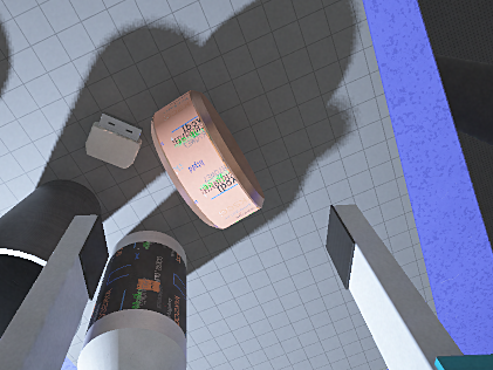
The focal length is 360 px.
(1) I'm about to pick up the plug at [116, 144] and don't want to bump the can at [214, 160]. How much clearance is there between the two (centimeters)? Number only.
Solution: 1.9
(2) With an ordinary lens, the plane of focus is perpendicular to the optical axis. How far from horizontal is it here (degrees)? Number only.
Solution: 28
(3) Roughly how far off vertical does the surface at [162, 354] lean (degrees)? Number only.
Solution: 35
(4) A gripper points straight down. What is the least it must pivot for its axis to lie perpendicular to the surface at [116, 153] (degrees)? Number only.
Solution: 1
